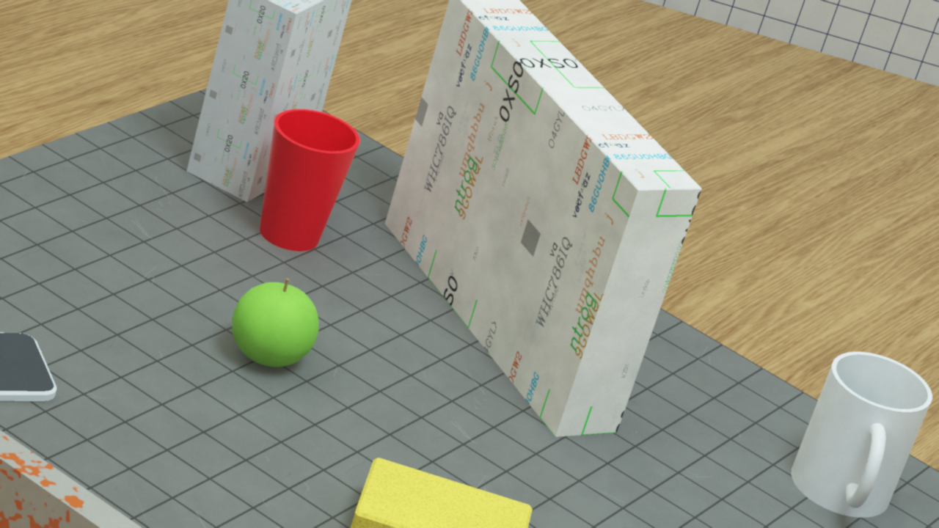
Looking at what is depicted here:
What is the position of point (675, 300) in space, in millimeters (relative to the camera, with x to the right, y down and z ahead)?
(271, 48, 3702)

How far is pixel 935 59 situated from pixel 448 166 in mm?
2514

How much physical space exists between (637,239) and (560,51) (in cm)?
20.4

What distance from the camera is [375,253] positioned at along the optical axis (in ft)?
7.243

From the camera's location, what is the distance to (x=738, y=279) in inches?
149.58

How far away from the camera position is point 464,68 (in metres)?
2.139

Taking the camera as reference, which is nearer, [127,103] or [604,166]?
[604,166]

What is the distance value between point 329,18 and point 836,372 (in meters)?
0.492

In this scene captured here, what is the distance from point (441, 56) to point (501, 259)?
0.581 ft

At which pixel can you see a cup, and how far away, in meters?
(304,176), 2.136 meters

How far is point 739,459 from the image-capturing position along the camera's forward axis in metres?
2.085

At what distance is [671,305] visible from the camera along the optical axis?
3.687m

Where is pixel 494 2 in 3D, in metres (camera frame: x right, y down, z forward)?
(0.019, -0.200, 2.152)

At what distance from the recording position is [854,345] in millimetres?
3726

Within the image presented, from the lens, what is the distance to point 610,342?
6.610 feet

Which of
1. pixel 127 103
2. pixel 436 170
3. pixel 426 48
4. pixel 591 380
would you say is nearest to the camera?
pixel 591 380

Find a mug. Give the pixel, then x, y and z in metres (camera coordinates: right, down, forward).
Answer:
(860, 434), at (0.282, 0.123, 2.025)

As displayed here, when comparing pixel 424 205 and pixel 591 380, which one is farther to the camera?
pixel 424 205

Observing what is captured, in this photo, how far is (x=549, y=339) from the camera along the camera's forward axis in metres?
2.046
